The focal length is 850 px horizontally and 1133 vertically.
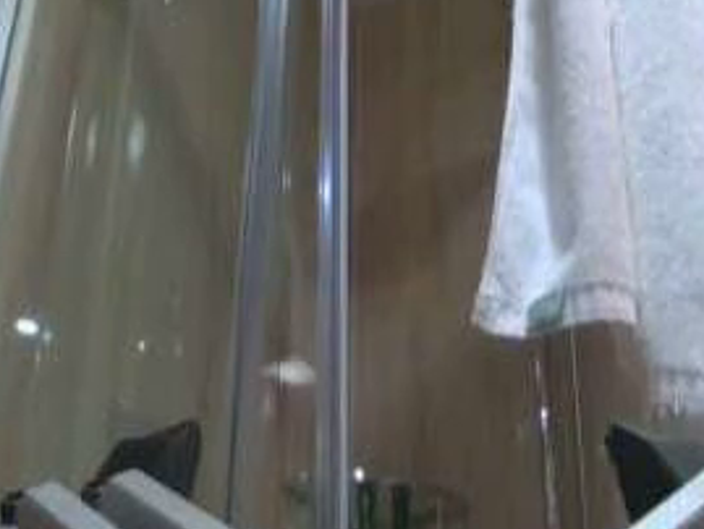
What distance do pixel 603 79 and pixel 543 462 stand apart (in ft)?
3.024

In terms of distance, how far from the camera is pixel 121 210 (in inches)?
36.37

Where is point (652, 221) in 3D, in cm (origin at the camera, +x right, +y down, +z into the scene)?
(18.8, -2.1, 52.5)

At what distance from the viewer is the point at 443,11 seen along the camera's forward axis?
1622 mm

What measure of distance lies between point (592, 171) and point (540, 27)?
0.342ft

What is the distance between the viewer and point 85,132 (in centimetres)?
96.0

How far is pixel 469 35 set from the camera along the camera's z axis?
5.339 ft

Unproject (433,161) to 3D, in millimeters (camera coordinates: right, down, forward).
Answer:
(164, -156, 1685)

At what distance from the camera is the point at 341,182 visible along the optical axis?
0.679 metres

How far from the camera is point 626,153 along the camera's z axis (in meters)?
0.544

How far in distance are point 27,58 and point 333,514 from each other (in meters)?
0.602

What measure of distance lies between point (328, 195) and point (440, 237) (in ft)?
3.302

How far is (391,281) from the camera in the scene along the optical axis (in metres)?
1.690

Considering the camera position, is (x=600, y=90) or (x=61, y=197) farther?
(x=61, y=197)

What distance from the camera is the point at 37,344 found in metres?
0.837

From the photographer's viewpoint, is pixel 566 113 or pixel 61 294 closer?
pixel 566 113

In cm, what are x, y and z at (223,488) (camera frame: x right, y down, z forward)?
(-9.1, 12.0, 62.7)

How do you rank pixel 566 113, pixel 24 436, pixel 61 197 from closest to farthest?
pixel 566 113 < pixel 24 436 < pixel 61 197

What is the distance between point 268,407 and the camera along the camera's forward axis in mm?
614

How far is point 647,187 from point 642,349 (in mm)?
78

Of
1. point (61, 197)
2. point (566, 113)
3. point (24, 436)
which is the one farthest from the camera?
point (61, 197)

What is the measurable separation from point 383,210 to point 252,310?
1.113m

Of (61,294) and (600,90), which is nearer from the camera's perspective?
(600,90)
